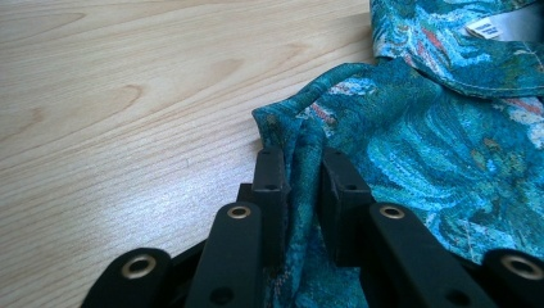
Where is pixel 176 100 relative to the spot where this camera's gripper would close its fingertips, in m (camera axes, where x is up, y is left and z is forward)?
(0.032, 0.054, 0.016)

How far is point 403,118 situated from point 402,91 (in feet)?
0.036

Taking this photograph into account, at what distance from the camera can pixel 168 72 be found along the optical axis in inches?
5.40

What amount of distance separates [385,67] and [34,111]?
15.8cm

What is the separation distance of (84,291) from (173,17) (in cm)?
13.9

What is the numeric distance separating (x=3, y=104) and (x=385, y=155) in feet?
0.533

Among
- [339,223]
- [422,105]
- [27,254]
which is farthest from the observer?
[422,105]

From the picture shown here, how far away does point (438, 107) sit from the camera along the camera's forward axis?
125 mm

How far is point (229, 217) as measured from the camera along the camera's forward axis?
6.6 centimetres

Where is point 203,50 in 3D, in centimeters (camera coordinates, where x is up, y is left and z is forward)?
(5.4, 3.6, 14.6)

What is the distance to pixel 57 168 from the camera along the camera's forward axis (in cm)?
10.9

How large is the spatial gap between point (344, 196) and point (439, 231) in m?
0.044

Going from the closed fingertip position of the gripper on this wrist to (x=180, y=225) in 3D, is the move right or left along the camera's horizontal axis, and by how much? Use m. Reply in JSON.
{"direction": "left", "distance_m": 0.044}

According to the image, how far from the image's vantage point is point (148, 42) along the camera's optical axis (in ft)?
0.477

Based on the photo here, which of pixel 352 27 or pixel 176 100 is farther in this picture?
pixel 352 27

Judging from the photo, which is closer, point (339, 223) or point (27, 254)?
point (339, 223)

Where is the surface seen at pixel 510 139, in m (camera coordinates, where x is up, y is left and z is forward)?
(0.006, -0.097, 0.113)

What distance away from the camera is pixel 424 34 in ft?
0.480

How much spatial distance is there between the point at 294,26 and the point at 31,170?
144 mm

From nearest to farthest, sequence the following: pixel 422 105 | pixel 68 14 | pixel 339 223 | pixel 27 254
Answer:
1. pixel 339 223
2. pixel 27 254
3. pixel 422 105
4. pixel 68 14

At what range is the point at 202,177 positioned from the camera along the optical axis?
0.369ft

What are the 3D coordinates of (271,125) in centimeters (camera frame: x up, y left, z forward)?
(1.1, 0.0, 10.2)

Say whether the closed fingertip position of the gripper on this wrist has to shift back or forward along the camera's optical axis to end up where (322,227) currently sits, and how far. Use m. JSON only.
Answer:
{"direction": "back", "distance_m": 0.027}

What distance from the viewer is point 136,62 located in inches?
5.45

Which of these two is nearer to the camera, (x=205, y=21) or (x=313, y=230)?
(x=313, y=230)

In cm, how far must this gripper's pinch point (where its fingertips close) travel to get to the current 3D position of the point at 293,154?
1.6

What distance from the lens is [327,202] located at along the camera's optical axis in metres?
0.082
